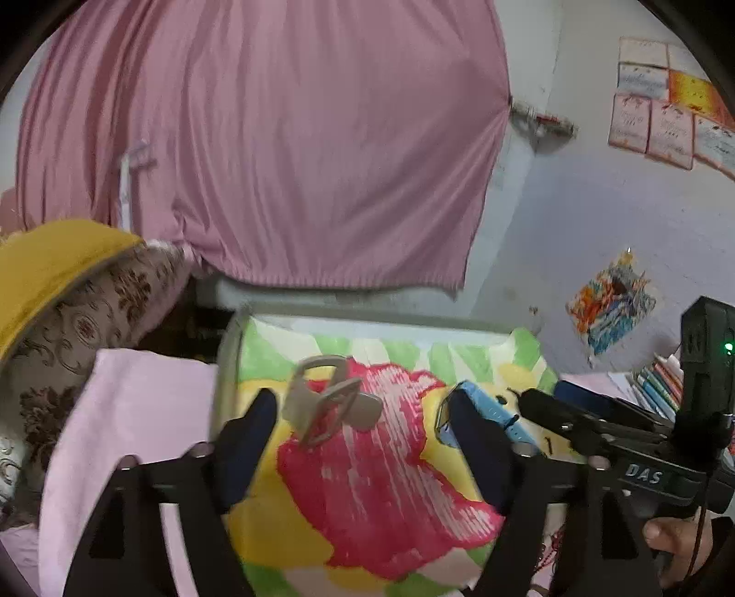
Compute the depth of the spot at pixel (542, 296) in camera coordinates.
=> 1035 mm.
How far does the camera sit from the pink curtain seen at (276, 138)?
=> 852 mm.
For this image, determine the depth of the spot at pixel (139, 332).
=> 534 mm.
